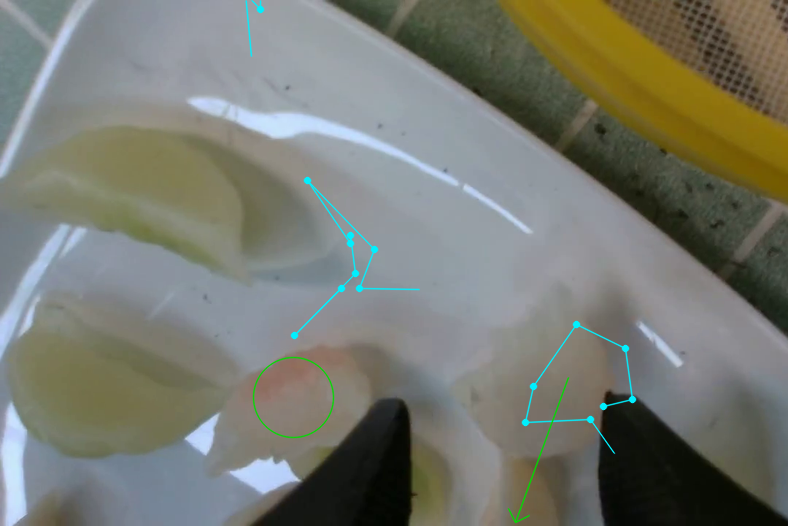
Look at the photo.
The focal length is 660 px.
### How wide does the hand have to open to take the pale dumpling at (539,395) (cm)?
~3.7 cm

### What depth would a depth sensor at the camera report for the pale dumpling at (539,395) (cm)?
~16.2 cm

